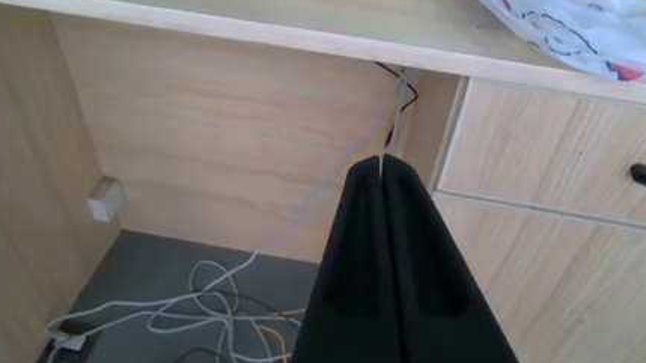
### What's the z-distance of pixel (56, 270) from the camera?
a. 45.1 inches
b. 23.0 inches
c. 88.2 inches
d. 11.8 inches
a

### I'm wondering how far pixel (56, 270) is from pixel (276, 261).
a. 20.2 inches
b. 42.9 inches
a

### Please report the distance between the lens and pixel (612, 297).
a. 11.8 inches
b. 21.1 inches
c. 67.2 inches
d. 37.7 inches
b

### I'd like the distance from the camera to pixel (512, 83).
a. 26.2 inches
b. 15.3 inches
b

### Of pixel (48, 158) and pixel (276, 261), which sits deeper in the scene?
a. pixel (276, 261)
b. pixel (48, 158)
a

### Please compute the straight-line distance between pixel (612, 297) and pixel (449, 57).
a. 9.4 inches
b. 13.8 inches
b

